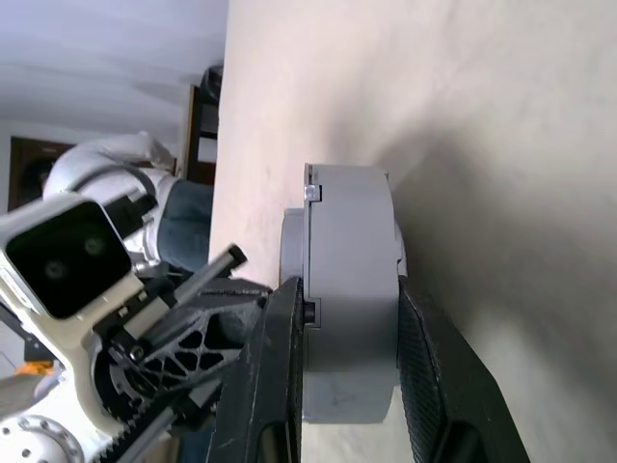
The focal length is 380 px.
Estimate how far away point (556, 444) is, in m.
0.083
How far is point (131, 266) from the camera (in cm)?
16.4
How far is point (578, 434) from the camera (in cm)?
7.9
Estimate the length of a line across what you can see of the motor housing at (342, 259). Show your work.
Physical size ≈ 7.0 cm
Edge pixels: (342, 166), (342, 422)
Apparent size = 422 - 166 = 256 px
